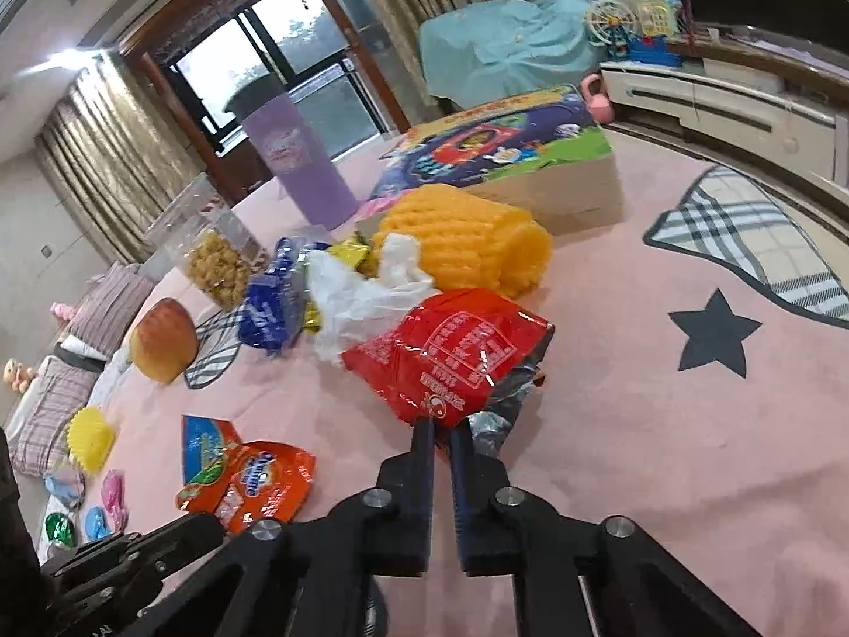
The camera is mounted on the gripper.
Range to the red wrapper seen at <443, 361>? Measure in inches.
Around 4.6in.
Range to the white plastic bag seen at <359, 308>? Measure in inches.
Around 5.6in.
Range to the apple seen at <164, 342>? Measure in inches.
Around 11.7in.
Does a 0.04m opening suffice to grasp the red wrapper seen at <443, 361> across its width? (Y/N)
N
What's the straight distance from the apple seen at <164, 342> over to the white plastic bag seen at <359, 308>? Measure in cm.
Roughly 29.8cm in a straight line.
